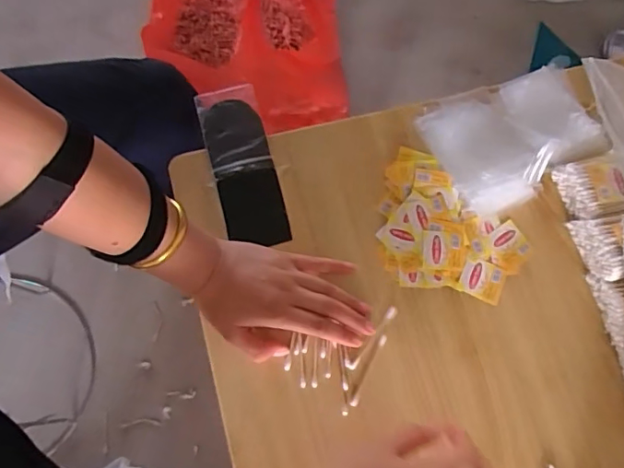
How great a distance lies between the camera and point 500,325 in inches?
20.65

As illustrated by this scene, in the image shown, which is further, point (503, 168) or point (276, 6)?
point (276, 6)

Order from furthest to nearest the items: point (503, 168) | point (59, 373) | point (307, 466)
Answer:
point (59, 373) > point (503, 168) > point (307, 466)

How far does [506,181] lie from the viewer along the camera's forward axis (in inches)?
21.12

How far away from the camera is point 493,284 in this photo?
0.54 metres

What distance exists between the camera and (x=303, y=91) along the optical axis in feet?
3.31

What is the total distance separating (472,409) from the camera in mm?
492

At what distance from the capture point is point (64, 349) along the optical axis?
3.236 ft

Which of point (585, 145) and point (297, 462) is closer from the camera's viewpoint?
point (297, 462)

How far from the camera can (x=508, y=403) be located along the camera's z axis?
49.9 centimetres

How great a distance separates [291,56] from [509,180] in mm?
473

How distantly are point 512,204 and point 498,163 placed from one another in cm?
4.5

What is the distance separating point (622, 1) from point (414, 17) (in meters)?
0.50

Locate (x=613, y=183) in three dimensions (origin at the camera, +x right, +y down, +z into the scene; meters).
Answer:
(0.293, -0.049, 0.515)

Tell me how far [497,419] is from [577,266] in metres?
0.18

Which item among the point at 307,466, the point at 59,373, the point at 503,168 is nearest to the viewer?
the point at 307,466

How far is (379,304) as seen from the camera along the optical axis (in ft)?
1.71

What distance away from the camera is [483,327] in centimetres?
52.3

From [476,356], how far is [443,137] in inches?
9.05

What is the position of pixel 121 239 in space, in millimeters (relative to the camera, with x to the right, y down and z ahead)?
(-137, 4, 380)

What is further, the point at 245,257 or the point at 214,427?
the point at 214,427

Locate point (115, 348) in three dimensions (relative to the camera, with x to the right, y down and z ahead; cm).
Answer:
(-37.1, 21.7, 100.2)

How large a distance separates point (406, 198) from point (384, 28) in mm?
838
